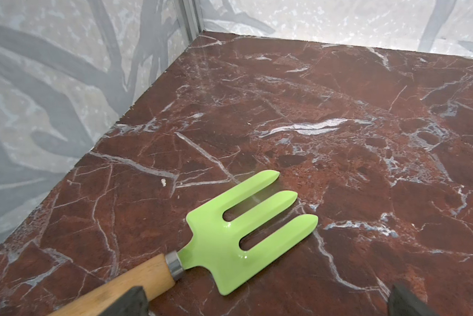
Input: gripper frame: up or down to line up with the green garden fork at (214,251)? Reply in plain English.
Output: Move the gripper down.
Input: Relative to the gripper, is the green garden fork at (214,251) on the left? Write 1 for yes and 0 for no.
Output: 1
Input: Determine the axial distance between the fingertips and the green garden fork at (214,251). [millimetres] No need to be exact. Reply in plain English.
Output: 67 mm from the fingertips.
